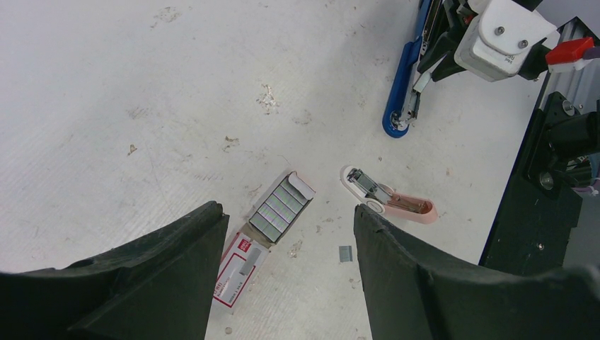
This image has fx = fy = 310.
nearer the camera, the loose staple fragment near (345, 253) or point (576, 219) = loose staple fragment near (345, 253)
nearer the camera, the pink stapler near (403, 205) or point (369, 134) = pink stapler near (403, 205)
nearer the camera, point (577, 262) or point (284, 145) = point (284, 145)
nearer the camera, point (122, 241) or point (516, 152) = point (122, 241)
